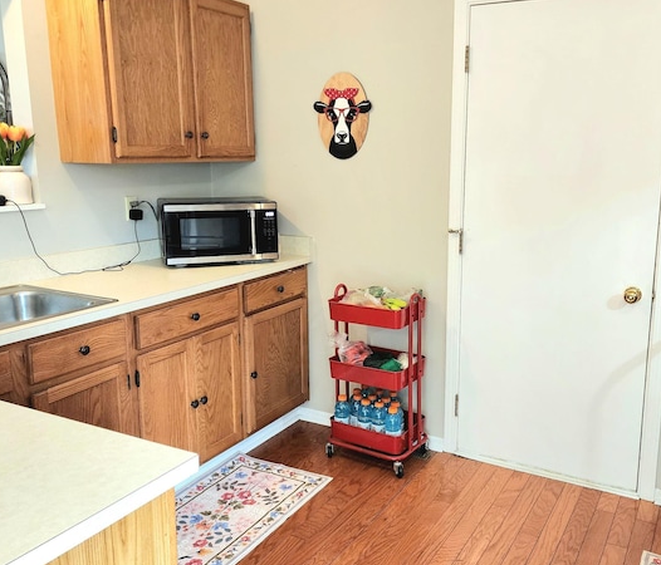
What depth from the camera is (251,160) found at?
3.57 m

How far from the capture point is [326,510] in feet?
9.08

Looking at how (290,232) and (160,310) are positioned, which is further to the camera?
(290,232)

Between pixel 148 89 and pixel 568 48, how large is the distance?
5.62ft

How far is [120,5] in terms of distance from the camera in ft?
8.89

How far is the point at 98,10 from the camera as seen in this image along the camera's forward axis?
264 cm

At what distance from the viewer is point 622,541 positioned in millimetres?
2553

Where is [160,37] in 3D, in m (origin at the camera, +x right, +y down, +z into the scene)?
(-0.73, -1.05, 2.91)

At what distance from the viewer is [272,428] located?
3.51 metres

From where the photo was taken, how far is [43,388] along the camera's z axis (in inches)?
87.2

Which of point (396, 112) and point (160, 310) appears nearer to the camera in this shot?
point (160, 310)

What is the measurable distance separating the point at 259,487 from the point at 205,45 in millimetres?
2015

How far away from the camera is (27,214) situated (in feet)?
9.11

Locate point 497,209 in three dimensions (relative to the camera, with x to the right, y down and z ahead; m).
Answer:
(0.72, -0.32, 2.98)

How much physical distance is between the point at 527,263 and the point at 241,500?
1569 millimetres

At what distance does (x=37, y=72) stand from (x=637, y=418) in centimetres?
282

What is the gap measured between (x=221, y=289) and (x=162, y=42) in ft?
3.57

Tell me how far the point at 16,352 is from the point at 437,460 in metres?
1.96

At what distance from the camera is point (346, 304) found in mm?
3155

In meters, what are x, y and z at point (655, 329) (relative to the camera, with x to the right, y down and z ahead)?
(1.28, 0.19, 2.74)
